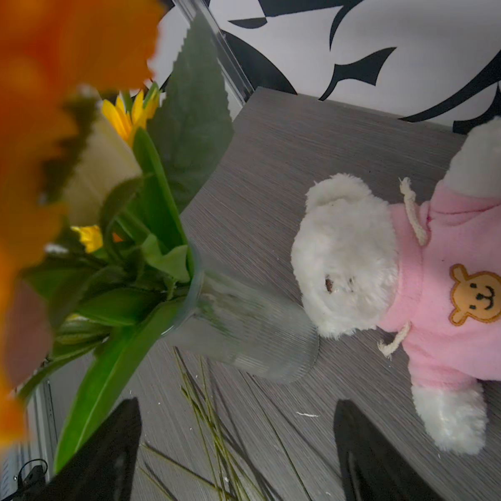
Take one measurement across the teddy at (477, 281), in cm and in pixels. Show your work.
Real span ~ 20.6 cm
Endpoints: (477, 127), (477, 452)
Span in the image = 452 - 127 = 325 px
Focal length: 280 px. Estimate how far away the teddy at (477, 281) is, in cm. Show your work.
Depth = focal length * real span / span in the image = 280 * 20.6 / 325 = 17.7 cm
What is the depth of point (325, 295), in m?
0.23
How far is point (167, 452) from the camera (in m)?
0.36
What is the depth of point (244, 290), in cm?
21.6
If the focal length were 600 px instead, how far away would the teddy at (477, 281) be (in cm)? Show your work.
Depth = focal length * real span / span in the image = 600 * 20.6 / 325 = 38.0 cm
